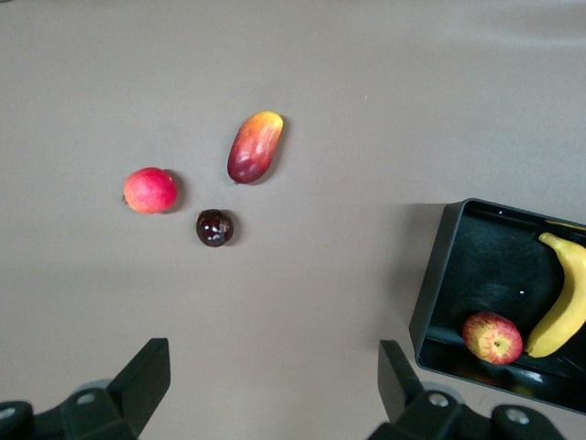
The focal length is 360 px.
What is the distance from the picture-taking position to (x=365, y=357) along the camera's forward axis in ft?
1.955

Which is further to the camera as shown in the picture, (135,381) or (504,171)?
(504,171)

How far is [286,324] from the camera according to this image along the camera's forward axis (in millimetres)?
607

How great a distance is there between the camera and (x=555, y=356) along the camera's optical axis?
560 mm

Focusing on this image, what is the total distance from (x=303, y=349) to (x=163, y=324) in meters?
0.255

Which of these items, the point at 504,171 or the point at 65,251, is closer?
the point at 504,171

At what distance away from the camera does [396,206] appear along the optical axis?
56.6 centimetres

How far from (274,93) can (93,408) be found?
54.3 centimetres

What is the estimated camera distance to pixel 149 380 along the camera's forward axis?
131mm

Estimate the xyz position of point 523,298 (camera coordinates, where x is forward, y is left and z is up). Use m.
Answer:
(0.555, -0.359, -0.117)

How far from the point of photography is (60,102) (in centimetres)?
61.8

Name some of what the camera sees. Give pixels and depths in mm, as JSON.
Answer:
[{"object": "box", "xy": [439, 276], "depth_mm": 483}, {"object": "apple", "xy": [493, 338], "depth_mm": 503}, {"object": "banana", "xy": [563, 307], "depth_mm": 520}]

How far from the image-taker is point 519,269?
1.810 feet

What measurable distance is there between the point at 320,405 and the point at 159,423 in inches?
12.00

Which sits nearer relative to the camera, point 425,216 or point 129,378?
point 129,378

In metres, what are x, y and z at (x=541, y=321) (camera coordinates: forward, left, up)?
(0.541, -0.378, -0.150)

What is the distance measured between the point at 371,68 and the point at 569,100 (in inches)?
11.62

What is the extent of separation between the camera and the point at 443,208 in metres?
0.558
